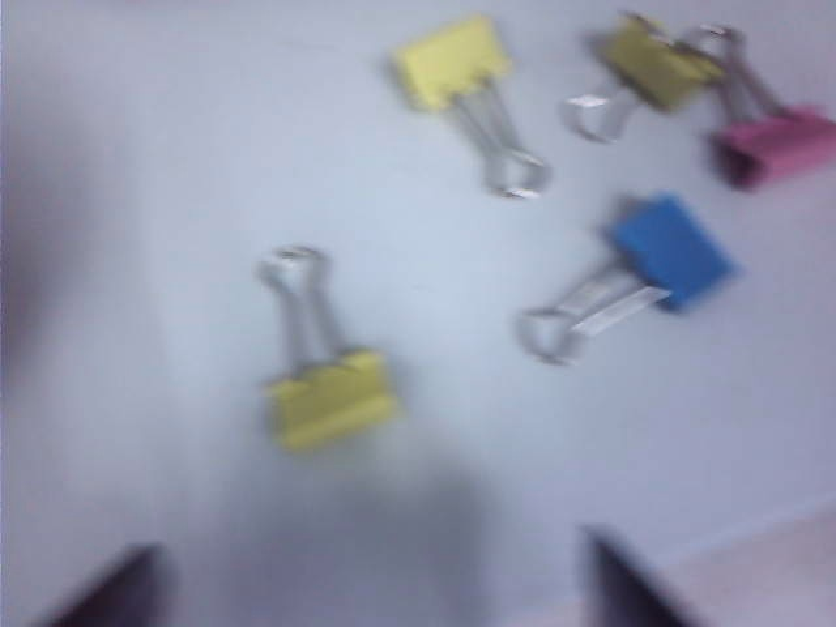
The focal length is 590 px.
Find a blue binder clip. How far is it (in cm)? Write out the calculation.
Position in the image: (669, 251)
Opposite edges: (534, 353), (703, 229)
Span in pixels = √((703 - 534)² + (353 - 229)²) = 210 px
Physical span ≈ 4.7 cm
Depth = focal length × physical span / span in pixels = 590 × 4.7 / 210 = 13.2 cm
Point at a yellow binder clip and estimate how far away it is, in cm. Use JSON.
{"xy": [329, 401], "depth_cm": 12.9}
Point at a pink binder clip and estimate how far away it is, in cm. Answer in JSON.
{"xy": [779, 144], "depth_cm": 14.0}
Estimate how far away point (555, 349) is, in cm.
13.5
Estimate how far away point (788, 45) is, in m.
0.15
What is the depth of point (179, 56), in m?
0.16
